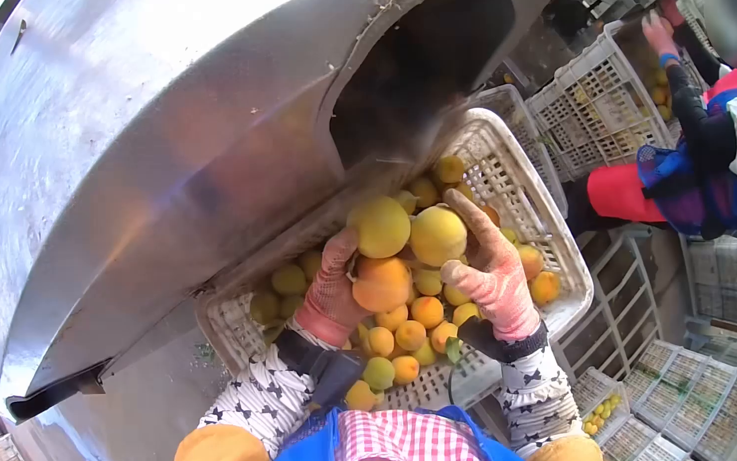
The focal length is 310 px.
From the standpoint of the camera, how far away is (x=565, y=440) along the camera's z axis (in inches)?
8.03

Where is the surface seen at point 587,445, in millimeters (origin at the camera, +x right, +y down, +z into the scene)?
(220, 213, 186)

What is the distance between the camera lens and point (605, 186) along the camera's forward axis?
655 millimetres

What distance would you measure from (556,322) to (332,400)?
1.167 feet

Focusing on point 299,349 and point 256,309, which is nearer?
point 299,349

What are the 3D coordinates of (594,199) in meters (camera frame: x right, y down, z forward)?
(0.641, -0.090, 0.688)

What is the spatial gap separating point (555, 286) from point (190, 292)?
54.8 cm

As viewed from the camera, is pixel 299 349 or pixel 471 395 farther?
pixel 471 395

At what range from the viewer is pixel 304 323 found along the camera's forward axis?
310 mm

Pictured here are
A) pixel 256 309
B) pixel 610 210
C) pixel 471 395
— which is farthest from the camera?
pixel 610 210

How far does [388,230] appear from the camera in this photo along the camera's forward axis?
290 millimetres

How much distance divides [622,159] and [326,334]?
870mm

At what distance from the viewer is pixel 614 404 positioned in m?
1.022

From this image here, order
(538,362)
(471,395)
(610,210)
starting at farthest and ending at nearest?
(610,210), (471,395), (538,362)

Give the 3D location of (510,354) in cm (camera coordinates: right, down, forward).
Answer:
(15.9, 13.7, 29.4)

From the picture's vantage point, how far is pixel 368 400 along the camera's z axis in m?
0.464

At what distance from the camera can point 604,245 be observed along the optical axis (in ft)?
4.317

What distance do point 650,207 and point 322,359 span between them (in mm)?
812

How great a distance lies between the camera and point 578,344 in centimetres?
135.9

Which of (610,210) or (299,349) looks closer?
(299,349)

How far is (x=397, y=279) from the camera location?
0.296 metres

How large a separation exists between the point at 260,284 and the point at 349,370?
30.9 centimetres

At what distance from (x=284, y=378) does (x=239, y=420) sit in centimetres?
7.6
